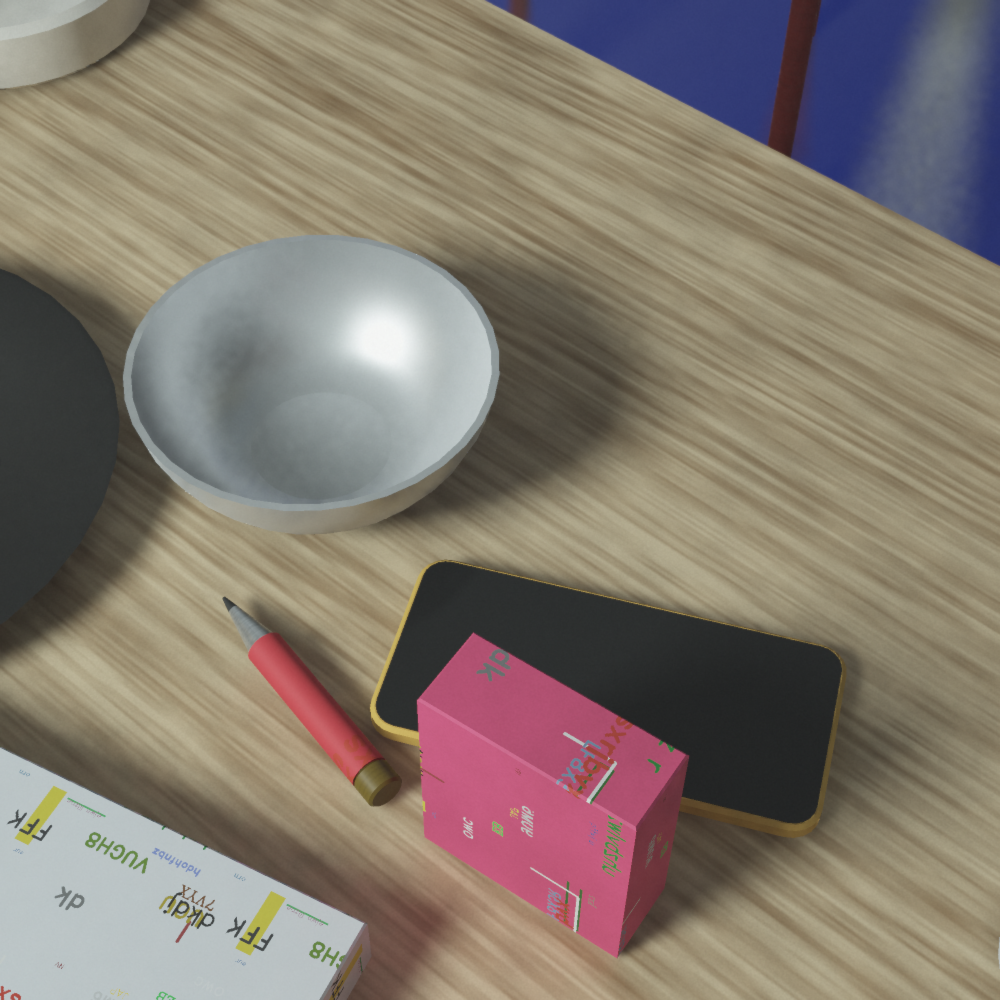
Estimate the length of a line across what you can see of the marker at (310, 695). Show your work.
Real size ~ 1.4 cm
Endpoints: (292, 711), (322, 685)
Size in the image = sqrt((322 - 292)**2 + (711 - 685)**2) = 40 px
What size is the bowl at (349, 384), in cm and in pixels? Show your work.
Real size ~ 13.9 cm
Endpoints: (124, 384), (496, 384)
Size in the image = 496 - 124 = 372 px
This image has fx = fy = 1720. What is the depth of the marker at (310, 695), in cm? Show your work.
Depth = focal length * real size / size in the image = 1720 * 1.4 / 40 = 60.2 cm
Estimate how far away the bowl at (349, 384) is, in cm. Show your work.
Depth = focal length * real size / size in the image = 1720 * 13.9 / 372 = 64.3 cm
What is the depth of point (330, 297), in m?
0.71
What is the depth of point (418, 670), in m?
0.62
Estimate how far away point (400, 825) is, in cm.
58.8
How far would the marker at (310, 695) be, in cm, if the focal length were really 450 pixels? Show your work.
Depth = focal length * real size / size in the image = 450 * 1.4 / 40 = 15.8 cm
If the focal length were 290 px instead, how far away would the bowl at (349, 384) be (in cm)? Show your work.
Depth = focal length * real size / size in the image = 290 * 13.9 / 372 = 10.8 cm
